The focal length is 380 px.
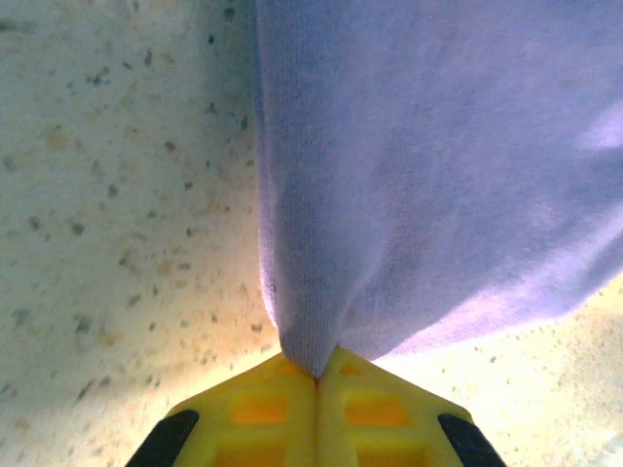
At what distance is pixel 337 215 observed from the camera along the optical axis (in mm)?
87

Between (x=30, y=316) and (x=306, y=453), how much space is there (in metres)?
0.059

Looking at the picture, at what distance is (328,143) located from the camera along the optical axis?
0.082 metres

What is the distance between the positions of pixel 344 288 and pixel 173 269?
4.0 centimetres

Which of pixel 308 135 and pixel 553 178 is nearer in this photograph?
pixel 308 135

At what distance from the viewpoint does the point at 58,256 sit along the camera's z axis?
0.071 meters

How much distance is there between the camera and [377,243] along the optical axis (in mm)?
98

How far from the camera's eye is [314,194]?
83mm

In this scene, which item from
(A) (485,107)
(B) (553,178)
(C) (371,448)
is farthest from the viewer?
(B) (553,178)

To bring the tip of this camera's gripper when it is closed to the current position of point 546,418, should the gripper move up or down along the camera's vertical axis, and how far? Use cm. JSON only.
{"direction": "down", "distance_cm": 7.2}

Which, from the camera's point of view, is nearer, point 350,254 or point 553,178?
point 350,254

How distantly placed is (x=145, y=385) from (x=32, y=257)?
0.039 metres

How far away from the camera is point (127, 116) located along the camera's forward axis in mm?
69

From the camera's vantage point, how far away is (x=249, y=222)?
0.087m

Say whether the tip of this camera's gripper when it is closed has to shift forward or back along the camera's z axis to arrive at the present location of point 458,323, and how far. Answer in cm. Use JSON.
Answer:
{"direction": "forward", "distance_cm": 3.6}

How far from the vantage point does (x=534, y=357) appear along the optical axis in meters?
0.180

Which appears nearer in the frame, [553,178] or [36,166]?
[36,166]

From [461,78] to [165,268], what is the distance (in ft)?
0.274

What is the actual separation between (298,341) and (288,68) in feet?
0.190

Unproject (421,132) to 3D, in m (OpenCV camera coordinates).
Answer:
(0.027, -0.025, 0.094)

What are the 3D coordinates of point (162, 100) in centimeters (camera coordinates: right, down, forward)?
(-2.8, -2.5, 7.0)

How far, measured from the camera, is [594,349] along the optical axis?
0.695ft

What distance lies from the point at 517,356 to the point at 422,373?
6.1 cm

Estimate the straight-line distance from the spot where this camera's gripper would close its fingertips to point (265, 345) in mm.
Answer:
17

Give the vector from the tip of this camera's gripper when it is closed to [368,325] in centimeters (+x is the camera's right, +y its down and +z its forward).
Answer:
(1.5, -0.9, 1.2)

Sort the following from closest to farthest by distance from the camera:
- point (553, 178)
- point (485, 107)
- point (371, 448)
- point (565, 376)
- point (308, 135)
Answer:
point (371, 448) < point (308, 135) < point (485, 107) < point (553, 178) < point (565, 376)

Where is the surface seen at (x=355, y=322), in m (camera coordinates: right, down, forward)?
(0.012, 0.024, 0.101)
